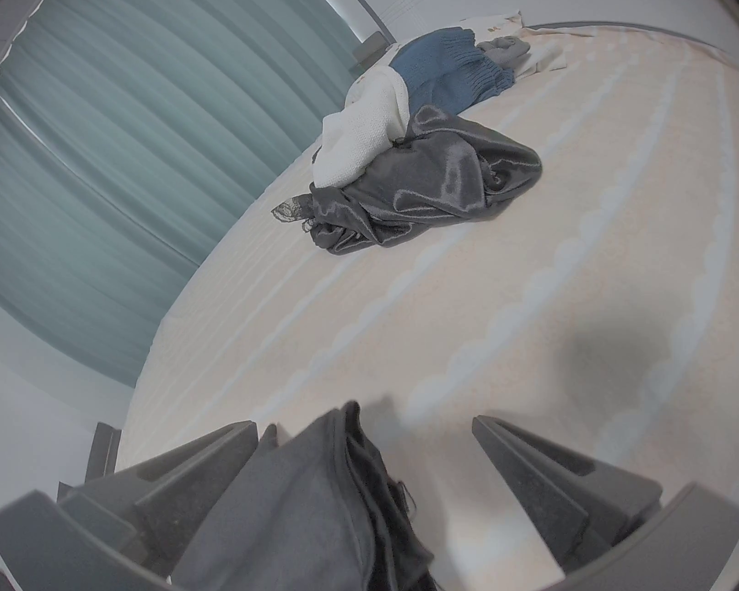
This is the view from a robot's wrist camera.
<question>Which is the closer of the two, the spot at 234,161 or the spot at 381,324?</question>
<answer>the spot at 381,324</answer>
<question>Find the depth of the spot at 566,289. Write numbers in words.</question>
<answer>ten centimetres</answer>
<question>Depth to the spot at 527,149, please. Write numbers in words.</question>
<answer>fifteen centimetres</answer>
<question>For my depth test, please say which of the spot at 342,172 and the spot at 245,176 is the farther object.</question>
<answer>the spot at 245,176</answer>
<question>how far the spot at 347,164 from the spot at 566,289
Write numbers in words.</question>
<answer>twenty-two centimetres</answer>
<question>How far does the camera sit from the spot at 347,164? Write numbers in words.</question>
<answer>twenty-three centimetres</answer>
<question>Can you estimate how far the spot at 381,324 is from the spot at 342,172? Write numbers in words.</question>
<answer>seventeen centimetres</answer>
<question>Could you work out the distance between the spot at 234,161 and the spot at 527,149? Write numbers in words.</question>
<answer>one hundred forty-seven centimetres</answer>
